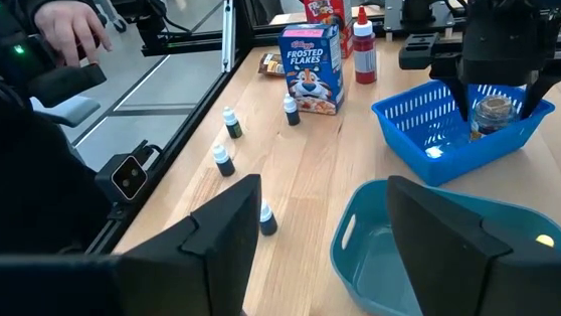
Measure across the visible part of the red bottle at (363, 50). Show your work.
Actual size: about 11.7 cm
Edges: (362, 7), (365, 83)
Apparent size = sqrt((365 - 362)^2 + (83 - 7)^2) = 76 px
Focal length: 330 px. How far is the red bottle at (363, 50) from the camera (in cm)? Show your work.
Distance from the camera = focal length * actual size / apparent size = 330 * 11.7 / 76 = 50.8 cm
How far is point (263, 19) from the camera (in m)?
0.814
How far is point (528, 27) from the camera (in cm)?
25.2
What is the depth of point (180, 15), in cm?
339.1
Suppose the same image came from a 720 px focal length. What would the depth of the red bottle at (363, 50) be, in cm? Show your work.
Distance from the camera = focal length * actual size / apparent size = 720 * 11.7 / 76 = 110.8 cm
